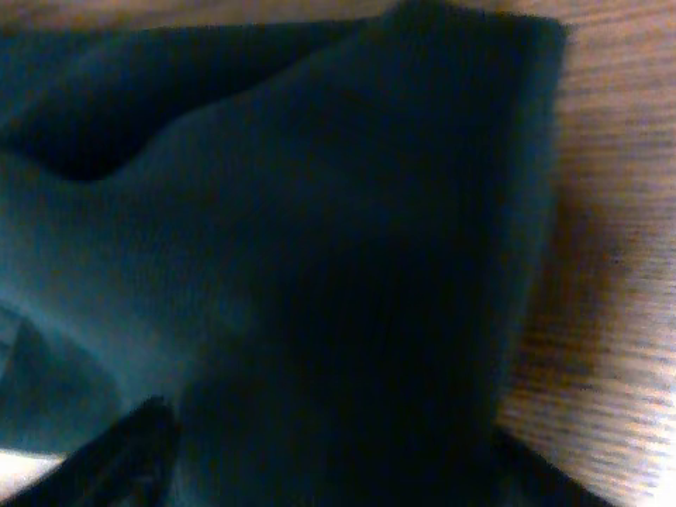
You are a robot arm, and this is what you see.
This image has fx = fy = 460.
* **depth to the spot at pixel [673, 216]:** 7 centimeters
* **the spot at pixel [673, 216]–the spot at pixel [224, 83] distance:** 9 centimeters
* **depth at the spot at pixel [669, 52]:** 7 centimeters
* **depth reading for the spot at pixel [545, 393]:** 9 centimeters
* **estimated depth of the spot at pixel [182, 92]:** 11 centimeters
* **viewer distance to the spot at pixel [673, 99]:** 7 centimeters
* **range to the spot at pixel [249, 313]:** 9 centimeters
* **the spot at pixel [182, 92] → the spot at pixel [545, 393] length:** 10 centimeters
